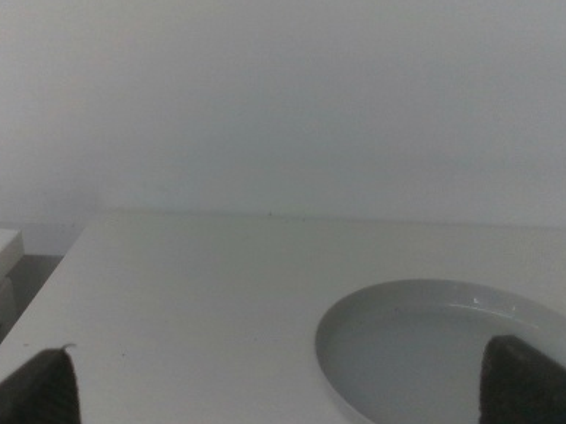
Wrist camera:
What distance separates the spot at (406, 388) from the camera? A rough figure will do. About 42 cm
distance the spot at (25, 123) and the spot at (406, 388)
A rough figure will do. About 43 cm
camera to the spot at (110, 360) distance pls
A rough figure will do. About 44 cm
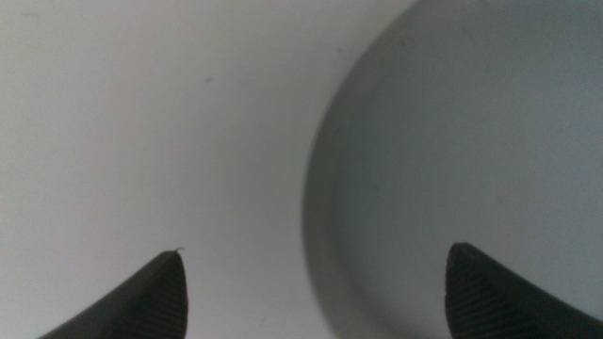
What distance separates the spot at (315, 40) from the camera? A rough figure will do. About 17 cm
distance the spot at (315, 40) and the spot at (66, 32)
A rough figure will do. About 10 cm
camera to the spot at (375, 55) distance pls
A rough figure will do. About 18 cm
